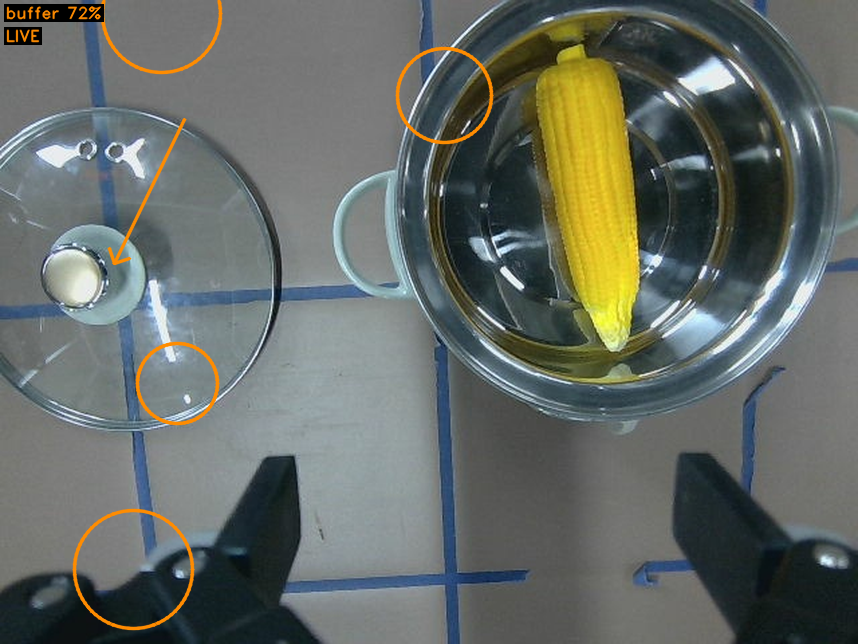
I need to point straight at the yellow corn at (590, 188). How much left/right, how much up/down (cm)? right 7.2 cm, up 7.1 cm
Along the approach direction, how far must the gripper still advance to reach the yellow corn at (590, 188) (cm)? 23.3 cm
